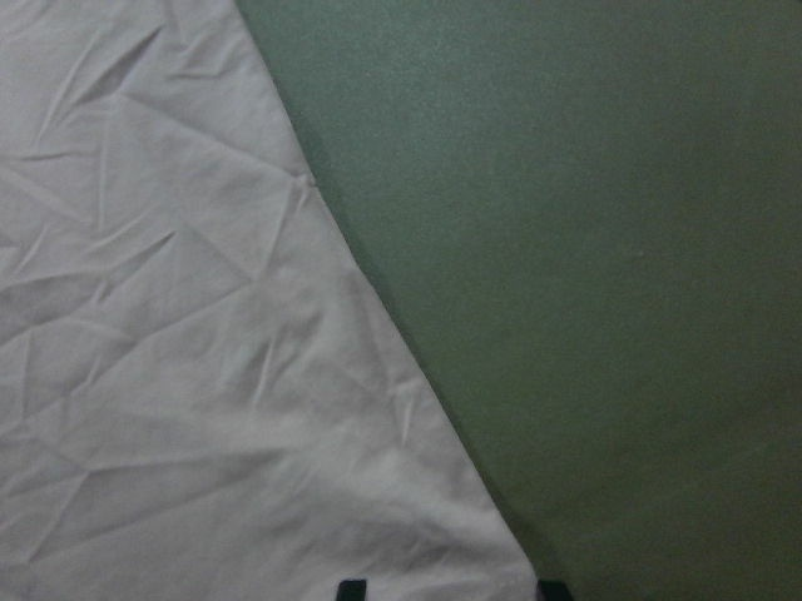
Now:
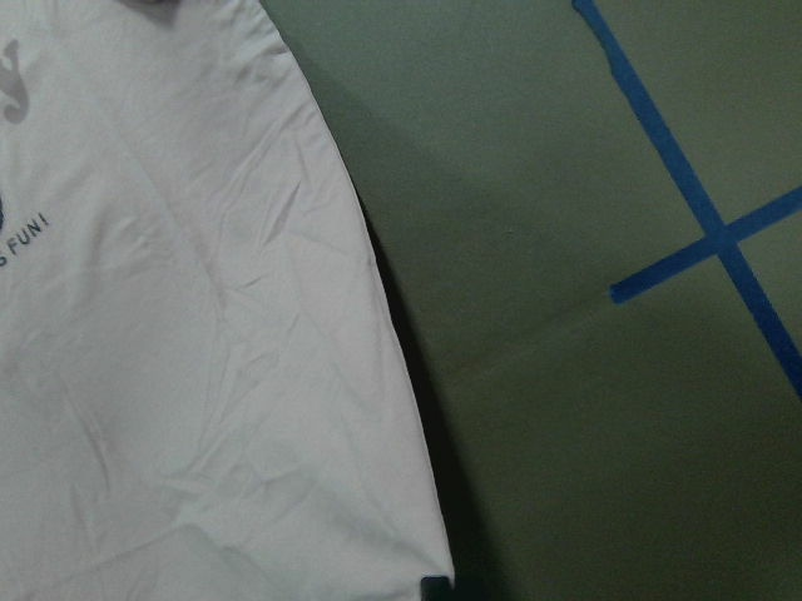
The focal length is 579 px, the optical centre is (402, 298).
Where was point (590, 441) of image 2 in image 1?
out of view
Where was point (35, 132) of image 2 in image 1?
out of view
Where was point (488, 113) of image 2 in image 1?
[586, 50]
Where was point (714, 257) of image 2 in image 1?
out of view
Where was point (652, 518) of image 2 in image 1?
out of view
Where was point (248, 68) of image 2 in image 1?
out of view
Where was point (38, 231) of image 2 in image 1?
out of view
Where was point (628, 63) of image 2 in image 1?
out of view
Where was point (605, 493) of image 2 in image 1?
out of view
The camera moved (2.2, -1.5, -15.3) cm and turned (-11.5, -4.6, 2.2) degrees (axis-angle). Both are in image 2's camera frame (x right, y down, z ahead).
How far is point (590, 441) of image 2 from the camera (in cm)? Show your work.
Match in image 1: out of view, so can't triangulate
Depth ~ 30.2 cm
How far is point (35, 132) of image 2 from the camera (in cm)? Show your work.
Match in image 1: out of view, so can't triangulate
Depth ~ 36.8 cm
